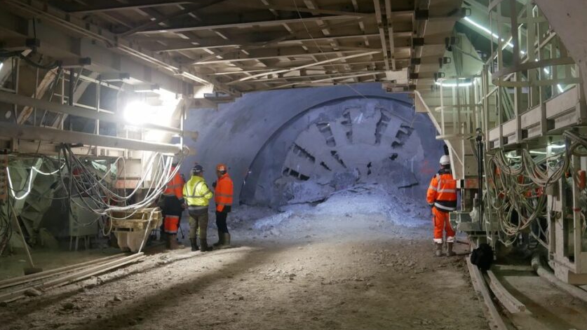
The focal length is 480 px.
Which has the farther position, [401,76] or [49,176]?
[49,176]

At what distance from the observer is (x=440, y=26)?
5.62 meters

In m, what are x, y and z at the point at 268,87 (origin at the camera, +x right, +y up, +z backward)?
(-0.50, 1.54, -9.51)

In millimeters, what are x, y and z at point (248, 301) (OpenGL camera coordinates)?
(-539, -1646, -5743)

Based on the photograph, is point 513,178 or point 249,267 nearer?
point 513,178

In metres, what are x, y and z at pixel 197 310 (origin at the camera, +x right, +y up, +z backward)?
(-1.09, -1.65, -5.43)

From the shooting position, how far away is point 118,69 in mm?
6894

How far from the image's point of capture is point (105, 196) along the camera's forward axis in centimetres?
850

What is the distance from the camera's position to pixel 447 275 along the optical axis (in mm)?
7085

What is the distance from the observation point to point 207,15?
6.01 meters

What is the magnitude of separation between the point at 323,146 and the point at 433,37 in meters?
10.8

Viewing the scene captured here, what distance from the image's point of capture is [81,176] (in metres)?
7.85

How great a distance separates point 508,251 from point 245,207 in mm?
9967

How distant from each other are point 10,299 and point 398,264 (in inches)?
219

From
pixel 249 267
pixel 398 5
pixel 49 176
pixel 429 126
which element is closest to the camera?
pixel 398 5

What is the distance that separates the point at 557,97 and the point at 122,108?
648 centimetres

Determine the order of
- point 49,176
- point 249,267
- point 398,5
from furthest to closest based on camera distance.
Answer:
point 49,176
point 249,267
point 398,5

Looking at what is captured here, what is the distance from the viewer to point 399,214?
14.2 m

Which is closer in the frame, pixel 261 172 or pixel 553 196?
pixel 553 196

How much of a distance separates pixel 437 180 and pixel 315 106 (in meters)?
8.32

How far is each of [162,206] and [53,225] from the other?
2.75 meters

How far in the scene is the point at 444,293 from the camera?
6029 millimetres

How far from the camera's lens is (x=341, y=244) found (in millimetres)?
9921
